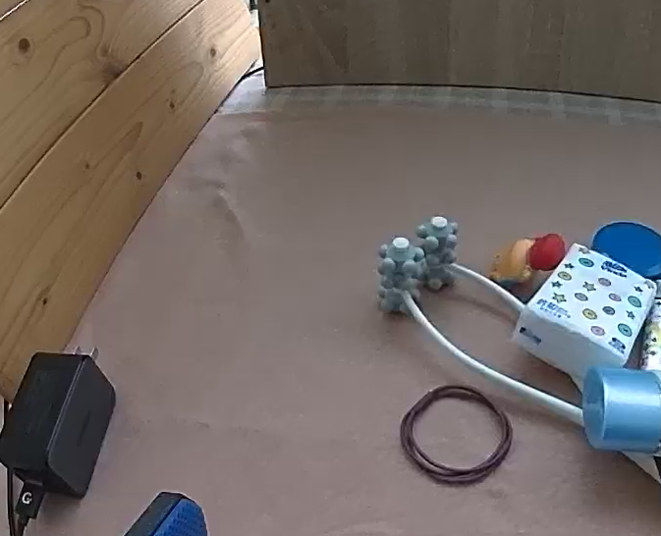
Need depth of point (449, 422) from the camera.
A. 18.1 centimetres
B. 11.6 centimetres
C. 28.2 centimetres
C.
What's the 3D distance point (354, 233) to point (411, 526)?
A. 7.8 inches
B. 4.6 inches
A.
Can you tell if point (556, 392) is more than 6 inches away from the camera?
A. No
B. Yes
B.
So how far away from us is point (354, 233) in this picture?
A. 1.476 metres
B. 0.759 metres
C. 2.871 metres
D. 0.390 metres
D.
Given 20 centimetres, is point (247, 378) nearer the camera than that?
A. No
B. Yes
A.
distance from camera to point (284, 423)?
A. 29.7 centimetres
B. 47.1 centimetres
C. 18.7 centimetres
A.
